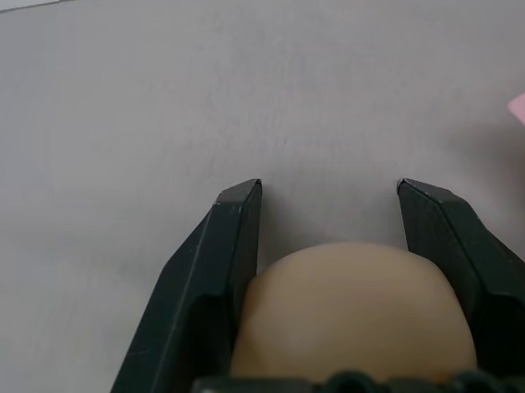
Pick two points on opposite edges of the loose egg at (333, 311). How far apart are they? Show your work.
True span ≈ 3.9 cm
Edge pixels: (243, 313), (461, 310)
Span in the image = √((461 − 243)² + (313 − 310)²) = 218 px
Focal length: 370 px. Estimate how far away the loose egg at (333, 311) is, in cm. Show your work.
Distance = focal length × true span / span in the image = 370 × 3.9 / 218 = 6.6 cm
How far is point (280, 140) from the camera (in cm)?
11.5
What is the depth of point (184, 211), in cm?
10.4
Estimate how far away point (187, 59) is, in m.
0.133
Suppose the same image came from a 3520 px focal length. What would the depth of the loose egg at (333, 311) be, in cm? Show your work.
Distance = focal length × true span / span in the image = 3520 × 3.9 / 218 = 63.0 cm
